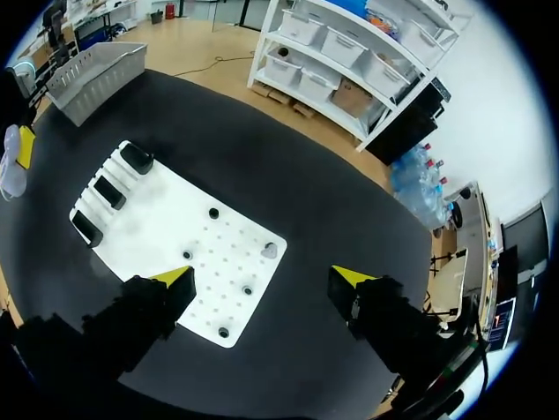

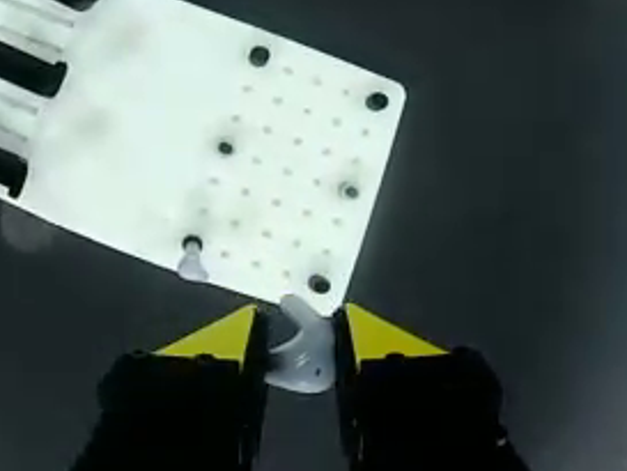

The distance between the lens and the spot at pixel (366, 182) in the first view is 33.2 cm.
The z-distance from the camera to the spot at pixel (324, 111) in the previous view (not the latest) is 134.2 cm.
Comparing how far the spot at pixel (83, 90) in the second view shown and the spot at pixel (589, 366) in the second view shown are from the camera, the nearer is the spot at pixel (83, 90) in the second view shown.
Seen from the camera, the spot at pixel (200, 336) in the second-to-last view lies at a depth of 17.1 cm.
